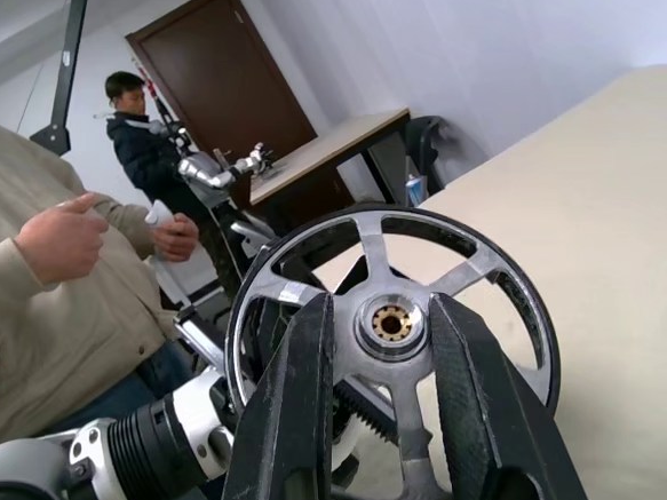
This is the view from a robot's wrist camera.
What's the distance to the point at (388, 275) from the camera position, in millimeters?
107 mm

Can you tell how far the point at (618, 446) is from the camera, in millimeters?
234 mm

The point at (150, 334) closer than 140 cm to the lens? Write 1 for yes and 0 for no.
1

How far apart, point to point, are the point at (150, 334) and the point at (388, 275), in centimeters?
67.3 cm

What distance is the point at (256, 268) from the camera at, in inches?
4.4 in

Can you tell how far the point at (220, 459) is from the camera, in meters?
0.243 m

